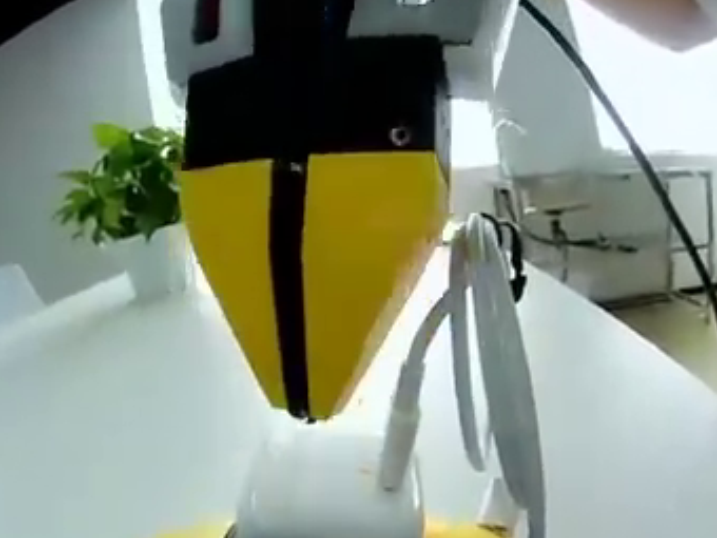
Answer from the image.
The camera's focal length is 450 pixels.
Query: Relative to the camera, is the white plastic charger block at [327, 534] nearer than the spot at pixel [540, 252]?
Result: yes
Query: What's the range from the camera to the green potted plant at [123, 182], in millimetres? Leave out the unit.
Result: 731
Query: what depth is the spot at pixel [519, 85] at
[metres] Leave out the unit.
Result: 2.072
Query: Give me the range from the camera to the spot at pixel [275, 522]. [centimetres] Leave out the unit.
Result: 7.3
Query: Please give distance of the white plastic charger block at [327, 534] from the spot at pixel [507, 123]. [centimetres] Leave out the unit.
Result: 232.8
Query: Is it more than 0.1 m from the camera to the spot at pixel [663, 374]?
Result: yes
